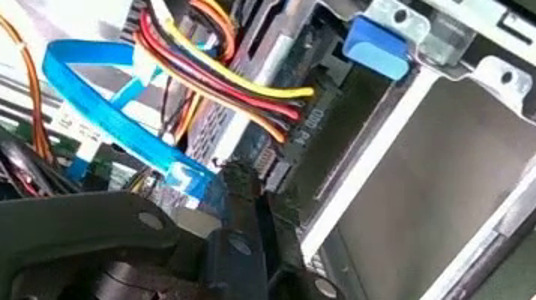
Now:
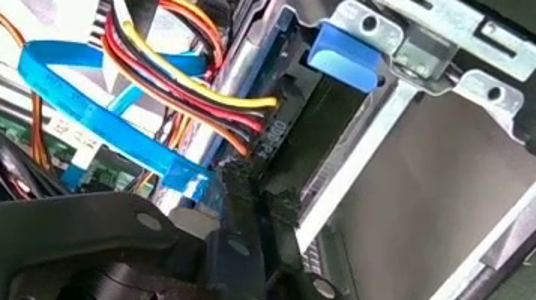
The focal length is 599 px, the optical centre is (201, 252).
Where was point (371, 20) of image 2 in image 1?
[402, 13]
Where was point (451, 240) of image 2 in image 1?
[451, 215]
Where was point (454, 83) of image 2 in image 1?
[470, 69]
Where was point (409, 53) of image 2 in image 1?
[428, 42]
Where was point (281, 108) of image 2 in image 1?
[320, 97]
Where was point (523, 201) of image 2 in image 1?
[532, 174]
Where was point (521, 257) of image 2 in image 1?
[532, 224]
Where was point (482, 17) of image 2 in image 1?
[505, 9]
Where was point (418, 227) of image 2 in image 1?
[415, 204]
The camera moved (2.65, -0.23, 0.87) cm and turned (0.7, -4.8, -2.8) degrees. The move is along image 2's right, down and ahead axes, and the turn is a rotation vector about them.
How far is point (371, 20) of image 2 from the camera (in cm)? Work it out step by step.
Same point in image 1: (402, 13)
Lens distortion: small
Without the rotation = (402, 13) rotated by (-0.7, 4.8, 2.8) degrees = (470, 25)
Parallax in x = 470 - 371 = 99 px
Pixels from centre = 470 - 201 = 269 px
Depth = (focal length * move right - pixels from centre * move ahead) / parallax = (599 * 2.65 - 269 * 0.87) / 99 = (1587.35 - 234.03) / 99 = 1353.32 / 99 = 13.7 cm
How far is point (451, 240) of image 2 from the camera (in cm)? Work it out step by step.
Same point in image 1: (451, 215)
Lens distortion: small
Without the rotation = (451, 215) rotated by (-0.7, 4.8, 2.8) degrees = (513, 235)
Parallax in x = 513 - 451 = 62 px
Pixels from centre = 513 - 201 = 312 px
Depth = (focal length * move right - pixels from centre * move ahead) / parallax = (599 * 2.65 - 312 * 0.87) / 62 = (1587.35 - 271.44) / 62 = 1315.91 / 62 = 21.2 cm
